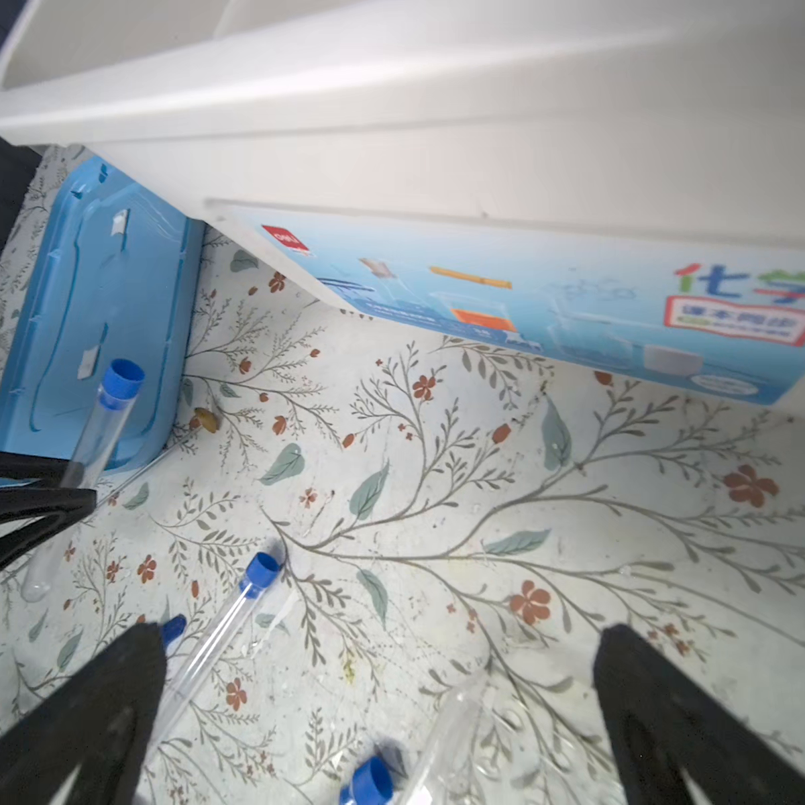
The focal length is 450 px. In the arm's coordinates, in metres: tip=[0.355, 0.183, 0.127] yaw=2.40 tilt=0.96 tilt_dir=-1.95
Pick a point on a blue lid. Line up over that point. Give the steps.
Blue lid: at (263, 568)
Going straight down, the gripper lands at: (503, 622)
Offset right in the picture ~ -0.121 m
Offset up in the picture ~ 0.024 m
Picture right, in the arm's axes = (cos(yaw), sin(yaw)) = (cos(2.40), sin(2.40)) = (-0.737, 0.675)
Picture up, in the arm's axes = (-sin(yaw), cos(yaw)) = (-0.675, -0.737)
Move = offset right * picture right + offset up * picture up = -0.121 * (-0.737, 0.675) + 0.024 * (-0.675, -0.737) = (0.073, -0.099) m
New position = tip + move = (0.355, 0.183) + (0.073, -0.099) = (0.428, 0.084) m
Length of the move = sqrt(0.073**2 + (-0.099)**2) = 0.123 m
Lined up to begin with (within 0.02 m)? 0.123 >= 0.02, so no
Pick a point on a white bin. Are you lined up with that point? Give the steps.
White bin: at (773, 169)
Going straight down, the gripper lands at: (503, 622)
Offset right in the picture ~ 0.078 m
Offset up in the picture ~ 0.062 m
Picture right, in the arm's axes = (cos(yaw), sin(yaw)) = (cos(2.40), sin(2.40)) = (-0.737, 0.675)
Picture up, in the arm's axes = (-sin(yaw), cos(yaw)) = (-0.675, -0.737)
Move = offset right * picture right + offset up * picture up = 0.078 * (-0.737, 0.675) + 0.062 * (-0.675, -0.737) = (-0.099, 0.007) m
New position = tip + move = (0.355, 0.183) + (-0.099, 0.007) = (0.256, 0.190) m
Length of the move = sqrt((-0.099)**2 + 0.007**2) = 0.099 m
Lined up (within 0.02 m)? 0.099 >= 0.02, so no
